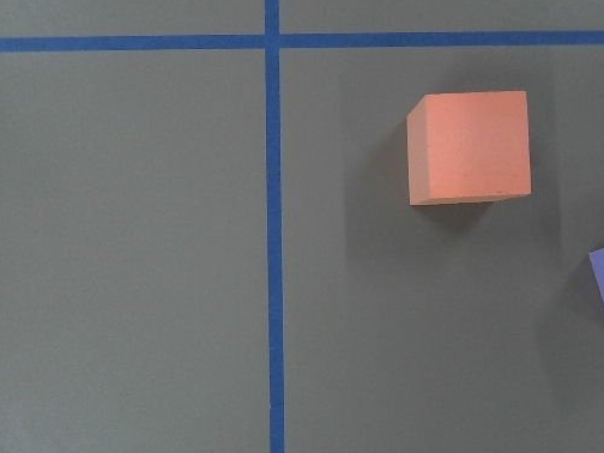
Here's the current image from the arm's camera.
Quick one: depth of the spot at pixel column 304, row 26?
15.2 inches

What distance separates the spot at pixel column 488, row 67 from the camera?
15.3 inches

what is distance of the spot at pixel column 489, row 440 to the camera
15.2 inches

What distance is the spot at pixel column 264, row 122 from the camera at?
15.2 inches

Roughly how far is the spot at pixel column 489, row 440 from the spot at pixel column 121, row 408 in the actual scene?
10.1 inches

